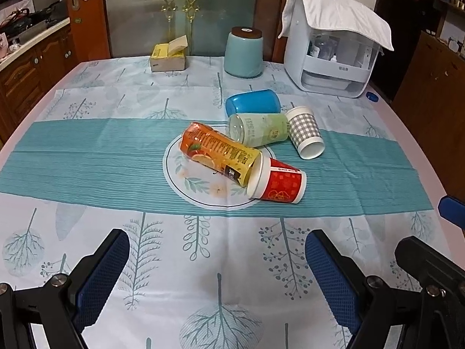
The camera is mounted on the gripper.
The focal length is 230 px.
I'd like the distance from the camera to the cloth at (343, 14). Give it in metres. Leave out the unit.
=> 0.428
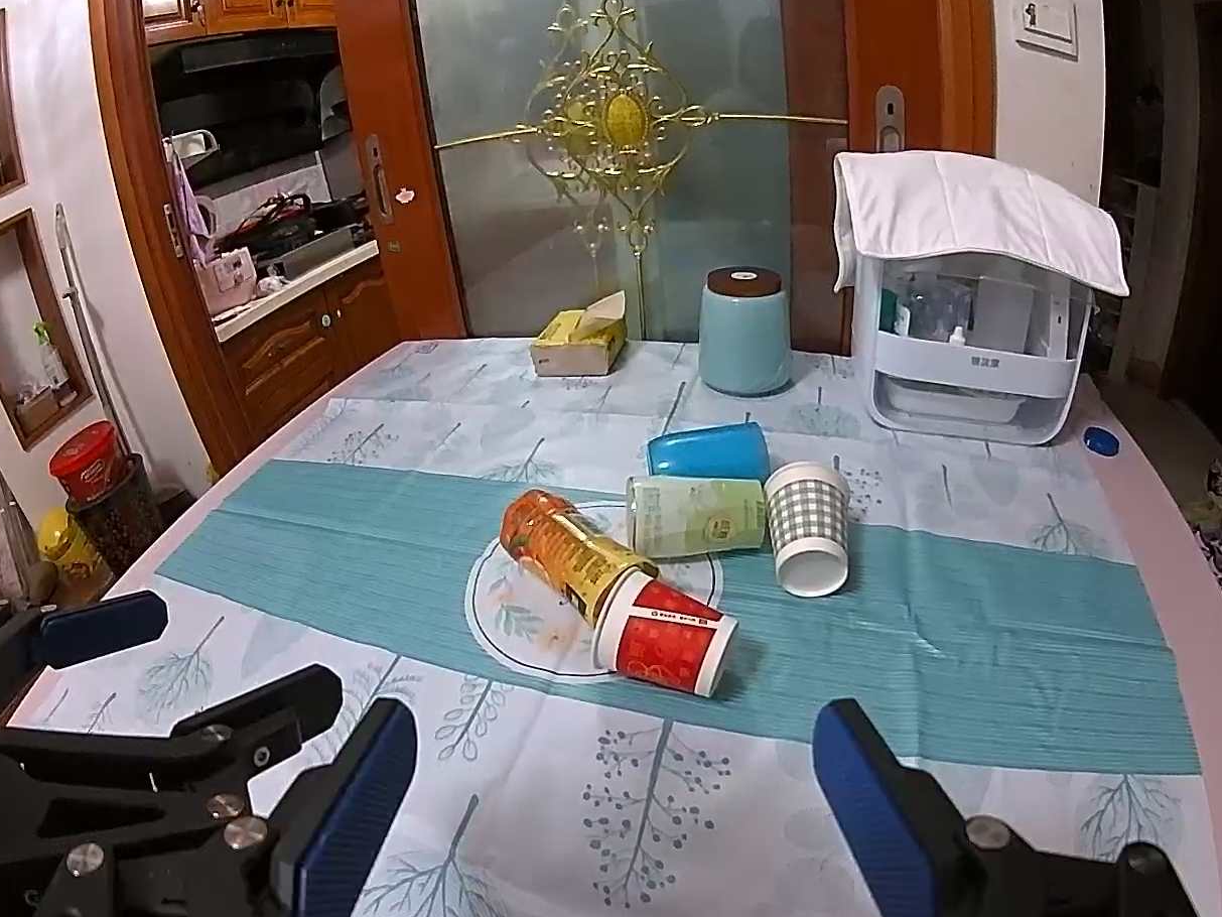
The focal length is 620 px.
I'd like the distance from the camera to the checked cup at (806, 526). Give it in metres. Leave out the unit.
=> 0.432
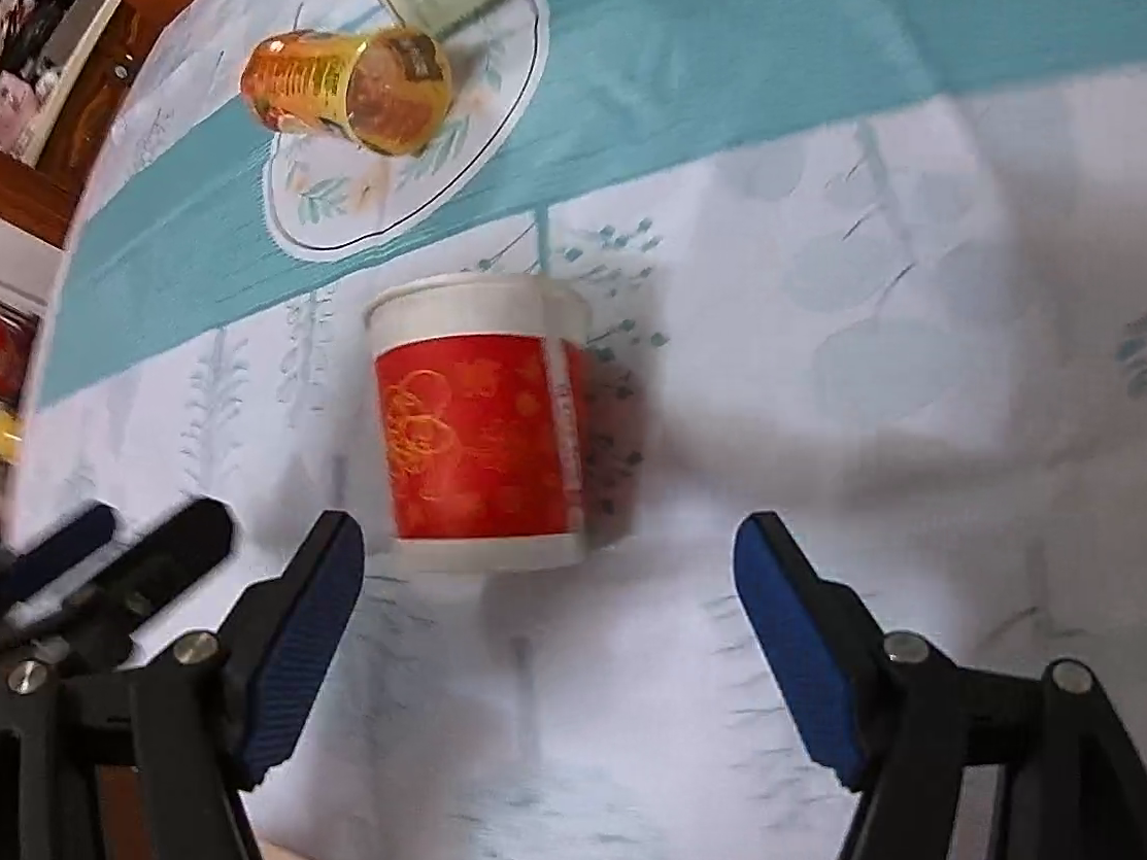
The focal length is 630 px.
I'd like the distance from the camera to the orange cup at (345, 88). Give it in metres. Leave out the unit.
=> 0.247
